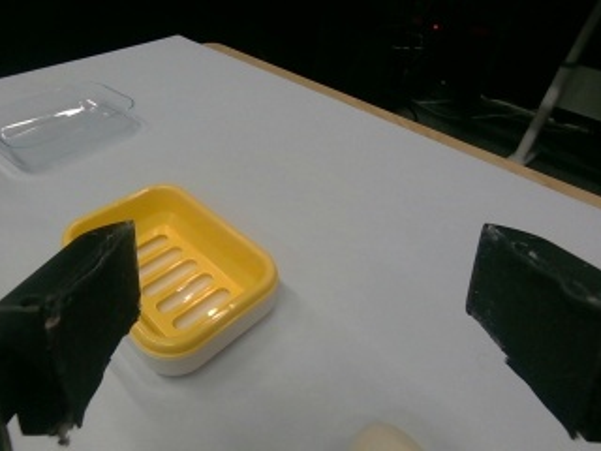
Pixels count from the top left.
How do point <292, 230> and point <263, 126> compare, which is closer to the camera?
point <292, 230>
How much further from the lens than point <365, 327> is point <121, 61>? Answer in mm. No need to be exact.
roughly 303 millimeters
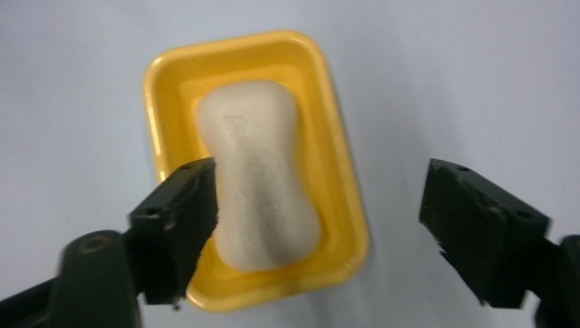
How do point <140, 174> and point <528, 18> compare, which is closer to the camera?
point <140, 174>
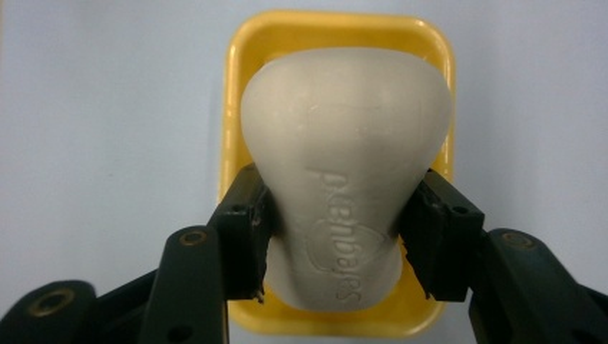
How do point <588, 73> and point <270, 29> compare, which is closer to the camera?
point <270, 29>
